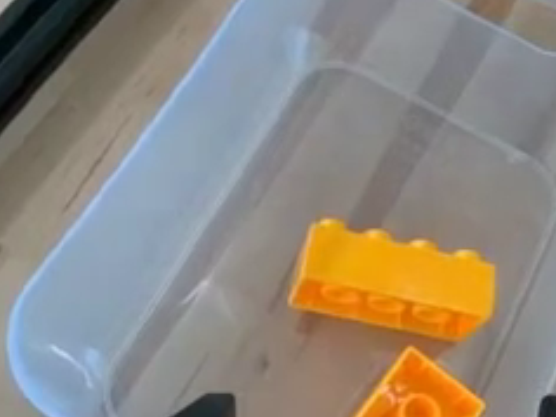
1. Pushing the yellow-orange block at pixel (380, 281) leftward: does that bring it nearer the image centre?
yes
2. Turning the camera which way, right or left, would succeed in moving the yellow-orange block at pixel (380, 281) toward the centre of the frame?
right
